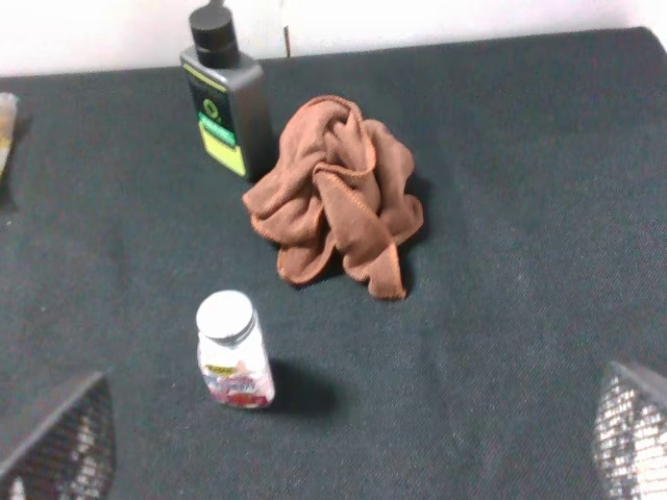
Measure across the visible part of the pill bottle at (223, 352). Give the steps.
Actual size ≈ 3.9 cm
Edges: (198, 358), (262, 344)
Size in pixels = √((262 − 198)² + (358 − 344)²) = 66 px
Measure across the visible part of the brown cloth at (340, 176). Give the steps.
Actual size ≈ 12.5 cm
Edges: (317, 274), (357, 107)
Size in pixels = √((357 − 317)² + (274 − 107)²) = 172 px
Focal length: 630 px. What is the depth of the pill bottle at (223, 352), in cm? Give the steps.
Depth = focal length × actual size / size in pixels = 630 × 3.9 / 66 = 37.2 cm
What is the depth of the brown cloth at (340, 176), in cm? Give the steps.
Depth = focal length × actual size / size in pixels = 630 × 12.5 / 172 = 45.8 cm
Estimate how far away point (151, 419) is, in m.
0.407
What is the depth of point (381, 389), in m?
0.416
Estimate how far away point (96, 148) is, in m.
0.573
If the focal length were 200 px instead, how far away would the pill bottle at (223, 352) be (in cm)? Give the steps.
Depth = focal length × actual size / size in pixels = 200 × 3.9 / 66 = 11.8 cm
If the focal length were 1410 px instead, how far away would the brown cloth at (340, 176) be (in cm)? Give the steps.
Depth = focal length × actual size / size in pixels = 1410 × 12.5 / 172 = 102.5 cm
